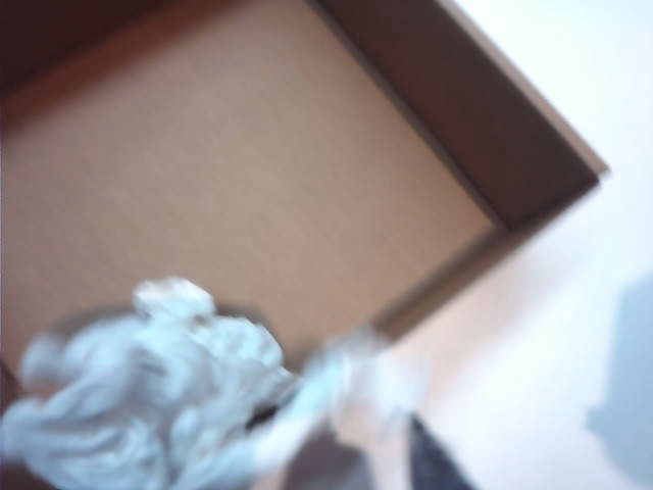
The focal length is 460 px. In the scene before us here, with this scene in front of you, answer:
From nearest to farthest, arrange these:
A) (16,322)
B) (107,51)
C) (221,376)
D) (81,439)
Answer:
(81,439)
(221,376)
(16,322)
(107,51)

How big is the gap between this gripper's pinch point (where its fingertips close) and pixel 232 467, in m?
0.04

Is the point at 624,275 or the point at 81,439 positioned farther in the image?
the point at 624,275

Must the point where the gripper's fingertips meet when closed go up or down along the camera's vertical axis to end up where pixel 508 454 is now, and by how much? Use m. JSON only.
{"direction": "down", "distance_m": 0.043}

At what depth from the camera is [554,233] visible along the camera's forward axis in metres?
0.20

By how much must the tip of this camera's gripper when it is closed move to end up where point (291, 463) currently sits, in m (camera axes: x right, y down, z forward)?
(-0.007, 0.044, 0.081)

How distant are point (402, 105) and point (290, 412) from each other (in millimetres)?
140

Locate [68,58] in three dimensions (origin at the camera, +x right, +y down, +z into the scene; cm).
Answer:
(-11.7, -8.3, 20.5)

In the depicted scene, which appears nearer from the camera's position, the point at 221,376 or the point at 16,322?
the point at 221,376

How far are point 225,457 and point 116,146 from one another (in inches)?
5.40

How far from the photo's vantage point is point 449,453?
179mm

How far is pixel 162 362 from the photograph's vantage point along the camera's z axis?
143mm

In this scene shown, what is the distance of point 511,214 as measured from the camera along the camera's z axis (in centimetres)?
18.9

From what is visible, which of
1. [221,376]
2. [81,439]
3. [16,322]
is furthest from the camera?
[16,322]

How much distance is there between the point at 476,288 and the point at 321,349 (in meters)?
0.07

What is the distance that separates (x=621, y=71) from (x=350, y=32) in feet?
0.43

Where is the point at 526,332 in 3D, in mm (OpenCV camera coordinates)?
(79, 35, 190)

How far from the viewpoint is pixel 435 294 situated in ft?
0.56

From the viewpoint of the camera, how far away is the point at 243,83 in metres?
0.21

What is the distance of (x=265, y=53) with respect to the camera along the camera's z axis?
21.0 centimetres

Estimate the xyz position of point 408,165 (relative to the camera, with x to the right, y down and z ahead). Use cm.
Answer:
(3.2, -3.5, 20.1)

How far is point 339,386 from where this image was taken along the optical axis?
0.435 ft

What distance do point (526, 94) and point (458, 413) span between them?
0.12 meters

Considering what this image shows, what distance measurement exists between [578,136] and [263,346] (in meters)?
0.12

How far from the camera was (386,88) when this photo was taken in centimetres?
20.8

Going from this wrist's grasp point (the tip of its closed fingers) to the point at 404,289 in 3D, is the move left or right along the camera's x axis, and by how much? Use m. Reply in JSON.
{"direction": "right", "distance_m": 0.038}

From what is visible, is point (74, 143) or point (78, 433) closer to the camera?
point (78, 433)
